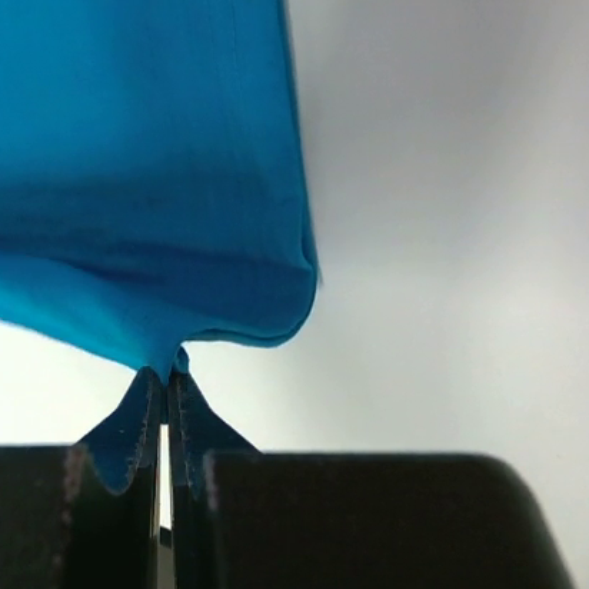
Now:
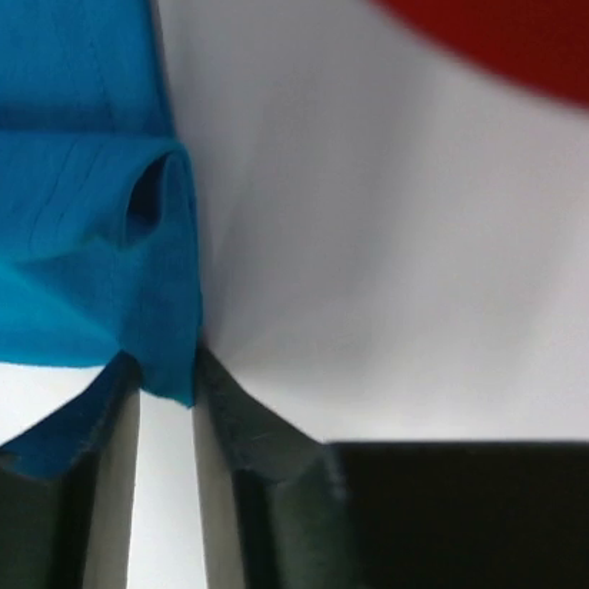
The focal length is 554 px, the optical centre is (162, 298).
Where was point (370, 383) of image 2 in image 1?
[483, 258]
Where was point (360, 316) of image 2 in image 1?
[478, 187]
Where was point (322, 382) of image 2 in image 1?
[433, 257]
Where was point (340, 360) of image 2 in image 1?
[454, 234]
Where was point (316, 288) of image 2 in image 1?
[436, 159]
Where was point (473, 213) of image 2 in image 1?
out of view
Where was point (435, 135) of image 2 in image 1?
out of view
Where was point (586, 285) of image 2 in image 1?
out of view
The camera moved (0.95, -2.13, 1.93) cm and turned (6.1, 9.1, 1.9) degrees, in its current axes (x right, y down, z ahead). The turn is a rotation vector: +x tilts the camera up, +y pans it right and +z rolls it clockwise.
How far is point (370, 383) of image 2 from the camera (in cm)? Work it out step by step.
Same point in image 1: (483, 258)
Lens distortion: too large to triangulate
Estimated depth ≈ 15.6 cm
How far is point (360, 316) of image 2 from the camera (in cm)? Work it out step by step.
Same point in image 1: (478, 187)
Lens distortion: too large to triangulate
Estimated depth ≈ 14.3 cm
